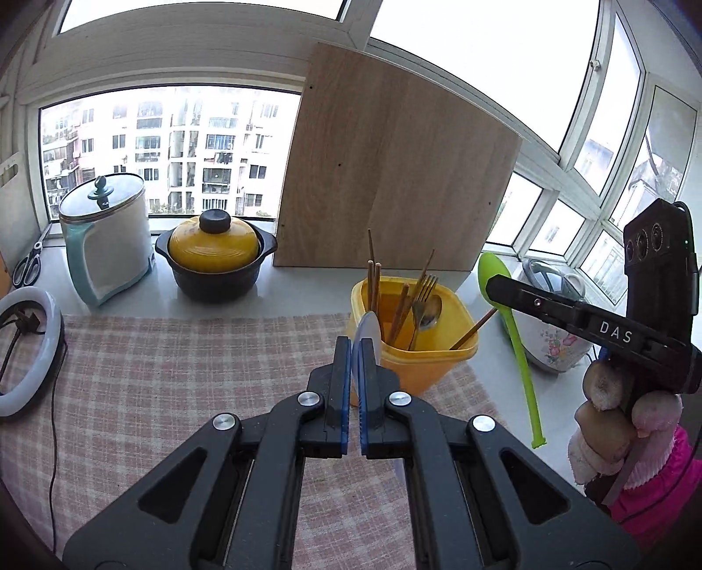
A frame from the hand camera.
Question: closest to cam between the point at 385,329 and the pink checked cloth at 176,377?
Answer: Closer: the pink checked cloth at 176,377

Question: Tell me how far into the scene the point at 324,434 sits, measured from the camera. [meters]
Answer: It's about 0.068m away.

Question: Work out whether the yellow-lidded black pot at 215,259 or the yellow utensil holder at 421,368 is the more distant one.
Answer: The yellow-lidded black pot is further away.

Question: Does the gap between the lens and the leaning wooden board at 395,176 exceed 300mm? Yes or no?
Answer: Yes.

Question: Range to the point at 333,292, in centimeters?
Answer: It's 49.4cm away.

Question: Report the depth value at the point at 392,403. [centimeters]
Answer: Maybe 7.5cm.

